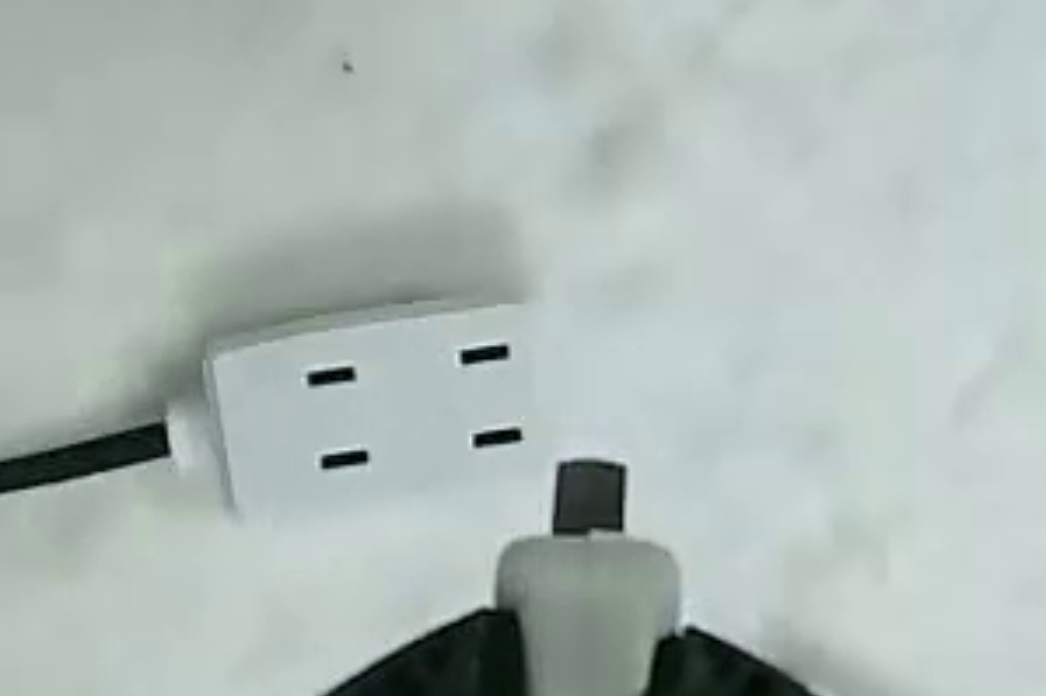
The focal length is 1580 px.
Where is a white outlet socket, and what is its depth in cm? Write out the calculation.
Position in the image: (365, 410)
Edge pixels: (215, 434), (534, 374)
Size in pixels = √((534 − 215)² + (434 − 374)²) = 325 px
Real size ≈ 5.0 cm
Depth = focal length × real size / size in pixels = 1580 × 5.0 / 325 = 24.3 cm
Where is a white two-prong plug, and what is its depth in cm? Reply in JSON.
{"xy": [592, 582], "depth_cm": 13.3}
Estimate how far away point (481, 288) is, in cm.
25.4
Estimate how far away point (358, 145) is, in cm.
25.1
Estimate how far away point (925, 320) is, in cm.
26.4
